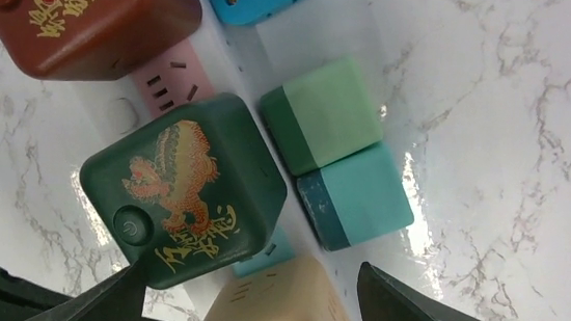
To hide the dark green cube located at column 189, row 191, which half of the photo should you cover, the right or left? left
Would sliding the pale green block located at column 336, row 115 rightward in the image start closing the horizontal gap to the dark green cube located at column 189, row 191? no
